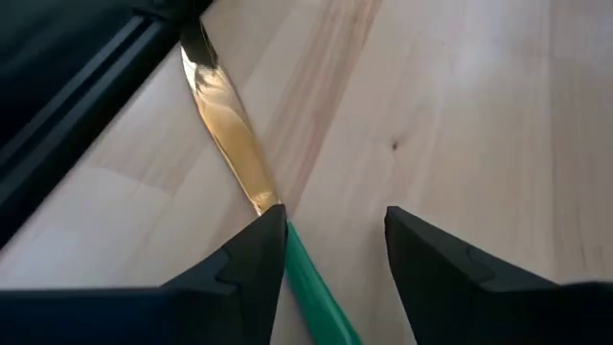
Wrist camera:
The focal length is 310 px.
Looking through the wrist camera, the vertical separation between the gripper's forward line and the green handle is 0.6 cm down.
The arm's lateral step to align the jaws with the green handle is 0.9 cm to the left.
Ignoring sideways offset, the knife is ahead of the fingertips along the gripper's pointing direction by 1.2 cm.
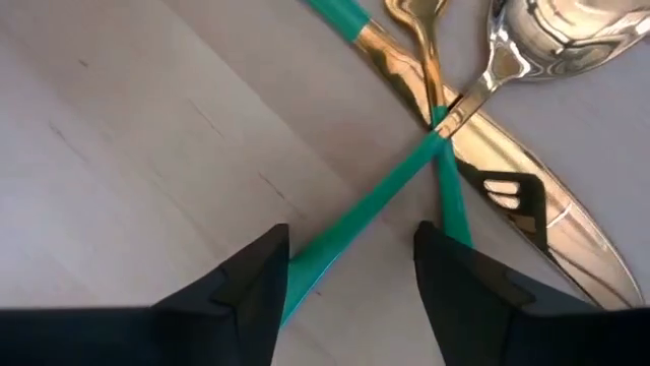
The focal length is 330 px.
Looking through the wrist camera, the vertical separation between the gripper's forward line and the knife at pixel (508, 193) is 1.5 cm up.
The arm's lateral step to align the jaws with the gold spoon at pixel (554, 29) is 5.8 cm to the right.
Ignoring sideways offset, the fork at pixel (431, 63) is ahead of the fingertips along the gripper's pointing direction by 1.4 cm.
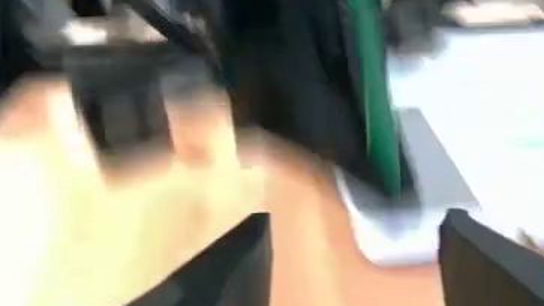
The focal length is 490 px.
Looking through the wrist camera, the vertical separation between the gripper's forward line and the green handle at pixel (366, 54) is 2.6 cm up.
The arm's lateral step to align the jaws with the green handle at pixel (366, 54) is 1.1 cm to the right.
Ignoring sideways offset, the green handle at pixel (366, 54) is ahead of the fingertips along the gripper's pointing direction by 9.3 cm.
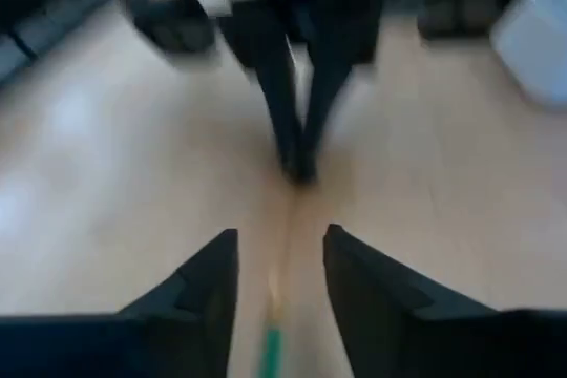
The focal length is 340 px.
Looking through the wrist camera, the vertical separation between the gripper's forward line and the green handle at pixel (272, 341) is 3.8 cm down.
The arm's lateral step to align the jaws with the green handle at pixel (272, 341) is 0.2 cm to the left.
